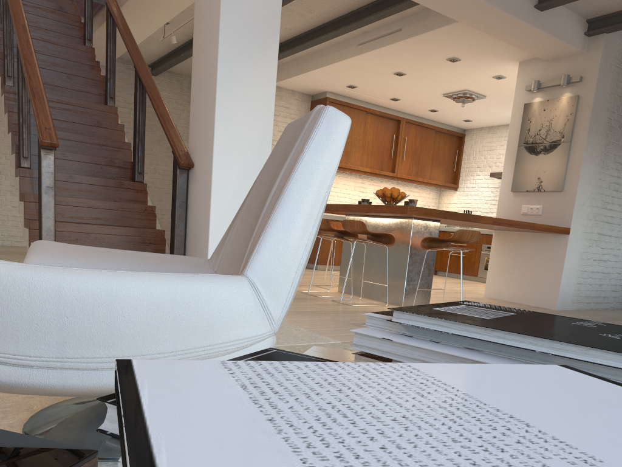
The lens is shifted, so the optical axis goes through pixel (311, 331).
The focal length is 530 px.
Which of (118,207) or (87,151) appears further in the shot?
(87,151)

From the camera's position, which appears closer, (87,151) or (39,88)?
(39,88)

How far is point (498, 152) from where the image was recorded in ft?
31.8

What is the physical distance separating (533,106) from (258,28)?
12.9 feet

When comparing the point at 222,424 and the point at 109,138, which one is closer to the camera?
the point at 222,424

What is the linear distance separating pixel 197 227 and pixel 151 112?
1285 mm

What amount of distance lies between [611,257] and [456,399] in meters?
7.23

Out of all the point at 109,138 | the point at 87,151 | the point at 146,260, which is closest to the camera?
the point at 146,260

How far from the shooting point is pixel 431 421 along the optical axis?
0.74ft

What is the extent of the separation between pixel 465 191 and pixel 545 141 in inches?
171

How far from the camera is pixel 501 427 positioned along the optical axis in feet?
0.74

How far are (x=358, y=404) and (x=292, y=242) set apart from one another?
121 centimetres

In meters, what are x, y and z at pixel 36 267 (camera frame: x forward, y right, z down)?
(1.08, -0.56, -0.13)

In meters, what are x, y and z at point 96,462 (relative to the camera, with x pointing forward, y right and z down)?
(0.68, -0.28, 0.17)

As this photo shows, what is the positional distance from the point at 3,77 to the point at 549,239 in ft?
19.2

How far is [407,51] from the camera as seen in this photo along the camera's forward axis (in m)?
6.29

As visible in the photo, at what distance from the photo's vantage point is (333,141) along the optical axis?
146 cm

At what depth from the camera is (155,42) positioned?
7472 millimetres

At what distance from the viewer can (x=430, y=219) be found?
5.00 m

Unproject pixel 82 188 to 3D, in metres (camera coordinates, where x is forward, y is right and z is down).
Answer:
(4.38, -1.89, -1.19)

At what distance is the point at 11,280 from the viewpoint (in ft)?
3.47

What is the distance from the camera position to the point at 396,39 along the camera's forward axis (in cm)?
602

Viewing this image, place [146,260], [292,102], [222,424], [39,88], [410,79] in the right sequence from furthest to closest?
[292,102], [410,79], [39,88], [146,260], [222,424]
